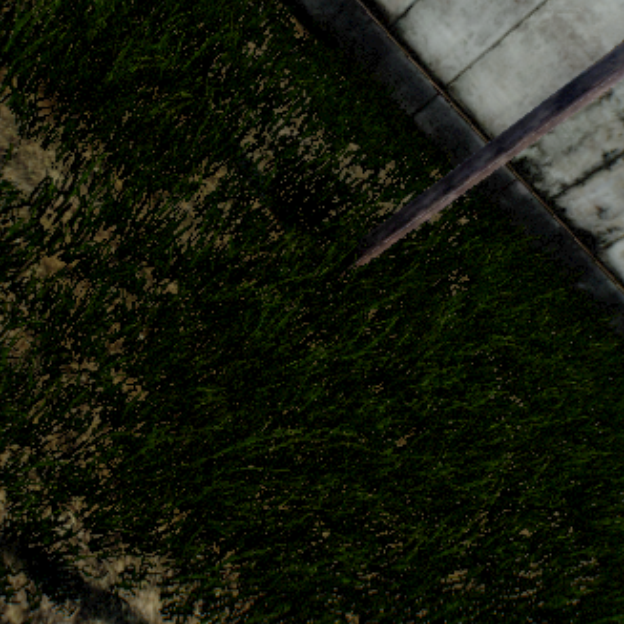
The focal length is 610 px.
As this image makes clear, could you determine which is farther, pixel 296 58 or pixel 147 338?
pixel 296 58

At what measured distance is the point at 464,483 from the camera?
209 inches

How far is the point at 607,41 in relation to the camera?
26.0ft

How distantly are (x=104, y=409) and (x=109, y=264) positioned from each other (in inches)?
45.1

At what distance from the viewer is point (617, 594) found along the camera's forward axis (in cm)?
627

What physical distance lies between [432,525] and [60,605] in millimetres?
2608

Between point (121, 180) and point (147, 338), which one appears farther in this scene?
point (121, 180)

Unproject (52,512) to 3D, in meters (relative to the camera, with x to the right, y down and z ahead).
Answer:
(-1.25, 0.95, 2.99)

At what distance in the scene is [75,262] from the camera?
13.3 ft

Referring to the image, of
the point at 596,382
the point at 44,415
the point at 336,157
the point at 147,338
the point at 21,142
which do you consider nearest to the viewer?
the point at 44,415

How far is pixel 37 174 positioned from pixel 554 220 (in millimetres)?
7981

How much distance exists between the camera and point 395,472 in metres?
4.86

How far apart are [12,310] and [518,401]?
592 cm

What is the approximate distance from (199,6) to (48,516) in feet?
16.9

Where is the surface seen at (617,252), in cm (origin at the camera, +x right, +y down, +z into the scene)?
(490, -99, 983)

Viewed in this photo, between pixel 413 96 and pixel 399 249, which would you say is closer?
pixel 399 249

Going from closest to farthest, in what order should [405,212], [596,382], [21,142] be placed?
1. [21,142]
2. [405,212]
3. [596,382]

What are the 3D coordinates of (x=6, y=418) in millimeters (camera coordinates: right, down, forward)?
(-1534, 524, 3087)

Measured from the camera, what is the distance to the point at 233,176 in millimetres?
5363

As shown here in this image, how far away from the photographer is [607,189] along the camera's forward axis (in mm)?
9206

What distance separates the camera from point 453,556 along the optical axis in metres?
4.72

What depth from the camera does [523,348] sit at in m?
7.21

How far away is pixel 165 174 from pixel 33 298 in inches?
69.4
